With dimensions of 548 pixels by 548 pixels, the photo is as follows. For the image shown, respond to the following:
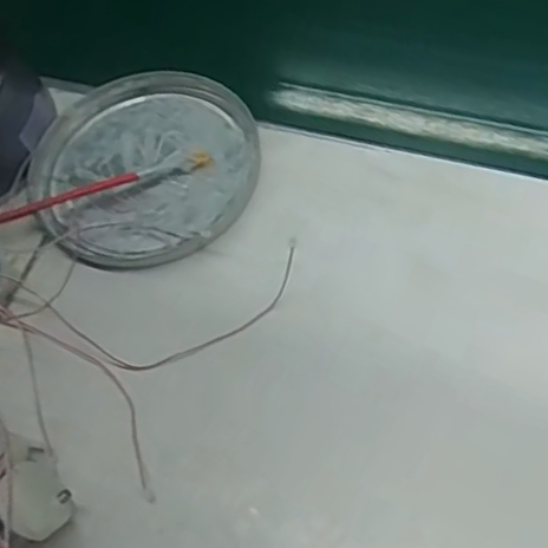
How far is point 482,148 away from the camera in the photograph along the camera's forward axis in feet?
1.33

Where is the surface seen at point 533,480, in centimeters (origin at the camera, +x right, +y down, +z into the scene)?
(11.1, 8.8, 30.9)

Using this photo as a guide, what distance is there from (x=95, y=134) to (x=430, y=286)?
0.23 meters

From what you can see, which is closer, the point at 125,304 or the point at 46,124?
the point at 125,304

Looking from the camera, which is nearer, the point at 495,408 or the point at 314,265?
the point at 495,408

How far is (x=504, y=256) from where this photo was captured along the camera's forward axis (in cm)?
35.8

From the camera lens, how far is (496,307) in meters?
0.34

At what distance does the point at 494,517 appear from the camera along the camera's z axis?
11.99 inches

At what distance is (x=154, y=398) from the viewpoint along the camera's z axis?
358 millimetres

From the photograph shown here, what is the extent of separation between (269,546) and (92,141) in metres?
0.26

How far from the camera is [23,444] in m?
0.34

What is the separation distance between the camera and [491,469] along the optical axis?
1.028ft

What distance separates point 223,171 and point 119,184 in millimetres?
59

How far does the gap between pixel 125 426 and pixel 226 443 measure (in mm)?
50

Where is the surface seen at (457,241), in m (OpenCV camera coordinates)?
(0.092, -0.016, 0.363)

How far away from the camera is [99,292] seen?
381mm

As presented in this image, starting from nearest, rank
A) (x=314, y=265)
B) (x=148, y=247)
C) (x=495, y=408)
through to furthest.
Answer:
(x=495, y=408), (x=314, y=265), (x=148, y=247)

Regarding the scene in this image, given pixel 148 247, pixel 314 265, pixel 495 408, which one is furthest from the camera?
pixel 148 247

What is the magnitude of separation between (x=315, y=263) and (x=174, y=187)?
4.33 inches

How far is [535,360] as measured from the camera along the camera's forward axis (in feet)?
1.09

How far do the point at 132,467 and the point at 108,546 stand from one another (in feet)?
0.11

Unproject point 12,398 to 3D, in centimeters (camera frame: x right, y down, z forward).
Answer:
(-12.5, 6.0, 36.6)

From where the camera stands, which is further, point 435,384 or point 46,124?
point 46,124
